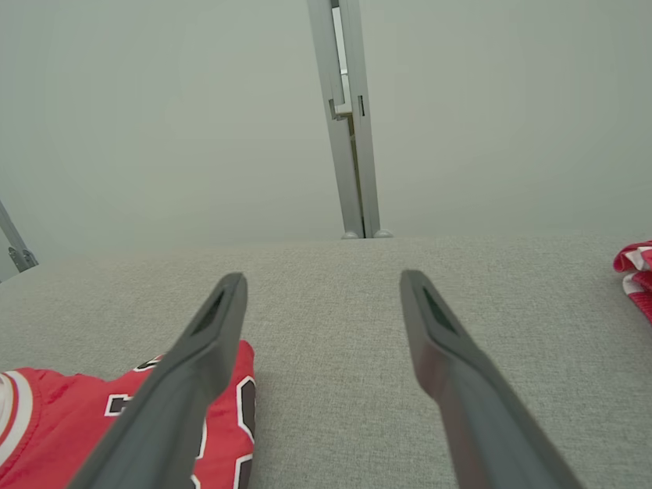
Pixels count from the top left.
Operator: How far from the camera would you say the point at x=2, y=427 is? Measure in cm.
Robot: 22.7 cm
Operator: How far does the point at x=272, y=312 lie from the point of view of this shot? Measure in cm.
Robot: 35.7 cm
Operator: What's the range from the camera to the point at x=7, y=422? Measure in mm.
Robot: 230 mm
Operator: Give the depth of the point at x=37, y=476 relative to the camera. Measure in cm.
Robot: 20.2 cm
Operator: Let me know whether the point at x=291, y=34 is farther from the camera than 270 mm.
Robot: yes
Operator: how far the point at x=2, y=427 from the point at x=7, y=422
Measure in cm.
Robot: 0.4 cm
